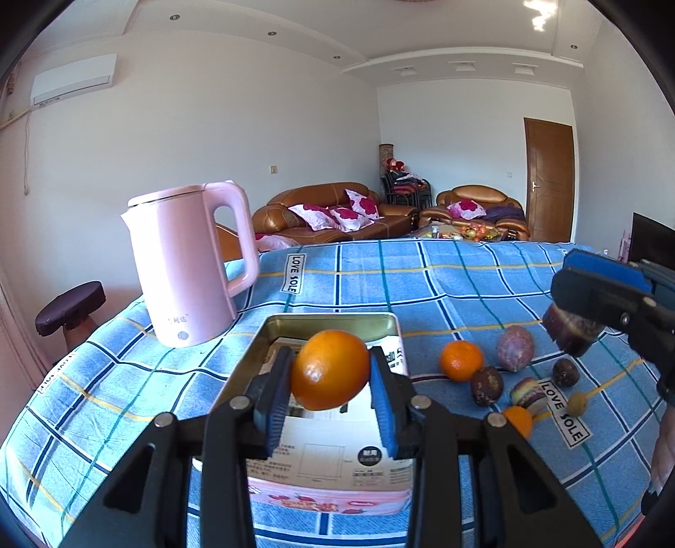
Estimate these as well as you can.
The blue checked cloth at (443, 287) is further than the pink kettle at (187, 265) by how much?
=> 90 mm
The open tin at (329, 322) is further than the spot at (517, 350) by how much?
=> 91 mm
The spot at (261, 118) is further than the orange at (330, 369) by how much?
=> 2186 mm
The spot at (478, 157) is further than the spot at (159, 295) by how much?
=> 2969 mm
